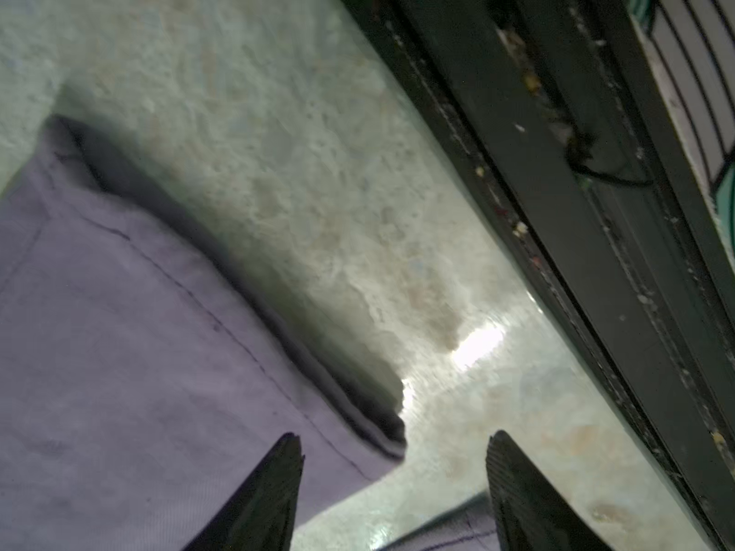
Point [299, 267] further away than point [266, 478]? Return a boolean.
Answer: true
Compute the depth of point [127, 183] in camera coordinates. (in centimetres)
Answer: 9.8 cm
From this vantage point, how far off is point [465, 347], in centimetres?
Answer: 11.5 cm
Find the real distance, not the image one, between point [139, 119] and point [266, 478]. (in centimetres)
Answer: 9.9 cm
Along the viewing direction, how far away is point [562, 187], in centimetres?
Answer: 9.8 cm
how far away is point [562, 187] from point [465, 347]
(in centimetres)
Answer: 6.1 cm
